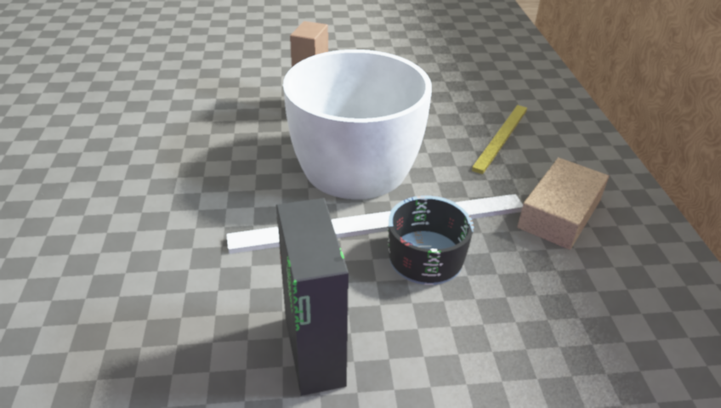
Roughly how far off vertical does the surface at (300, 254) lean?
90 deg
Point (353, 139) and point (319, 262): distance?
0.172 metres
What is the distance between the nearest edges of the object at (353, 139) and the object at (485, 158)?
0.056 metres
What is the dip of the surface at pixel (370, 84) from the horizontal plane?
86 deg
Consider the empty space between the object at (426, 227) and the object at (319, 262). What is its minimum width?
0.063 metres
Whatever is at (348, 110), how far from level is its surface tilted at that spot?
77 deg
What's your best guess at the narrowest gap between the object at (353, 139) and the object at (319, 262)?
0.114 metres
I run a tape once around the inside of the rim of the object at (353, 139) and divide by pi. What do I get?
0.115 metres
